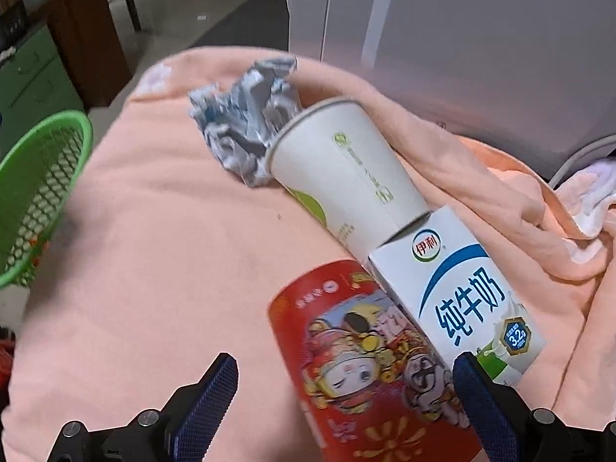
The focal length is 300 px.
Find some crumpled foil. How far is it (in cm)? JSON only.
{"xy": [241, 123], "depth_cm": 16.8}
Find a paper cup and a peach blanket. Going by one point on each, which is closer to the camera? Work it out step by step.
Paper cup: pixel (344, 172), depth ≈ 14.7 cm
Peach blanket: pixel (148, 245), depth ≈ 17.2 cm
Comparison: 14.7 < 17.2
Closer: paper cup
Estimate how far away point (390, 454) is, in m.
0.091
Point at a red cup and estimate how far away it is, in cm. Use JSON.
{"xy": [373, 383], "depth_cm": 10.4}
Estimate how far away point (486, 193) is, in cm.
18.1
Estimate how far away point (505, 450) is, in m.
0.064
